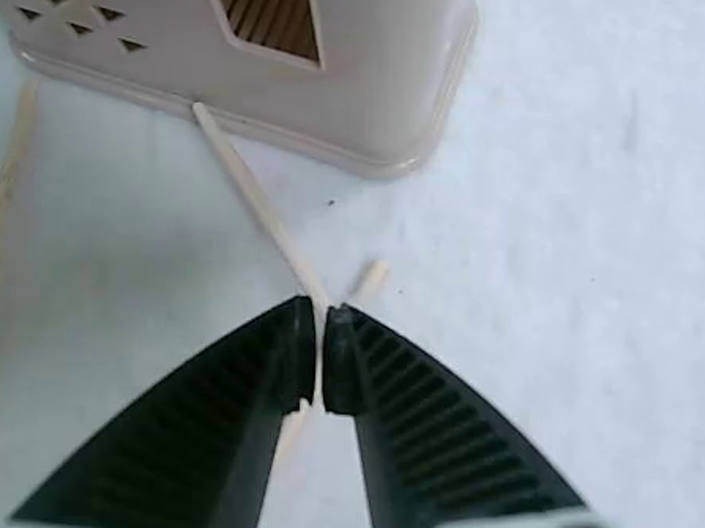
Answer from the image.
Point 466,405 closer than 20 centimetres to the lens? yes
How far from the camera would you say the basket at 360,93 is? 17.2 centimetres
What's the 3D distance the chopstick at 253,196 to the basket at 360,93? 6.0 centimetres
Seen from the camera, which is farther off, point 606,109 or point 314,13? point 606,109
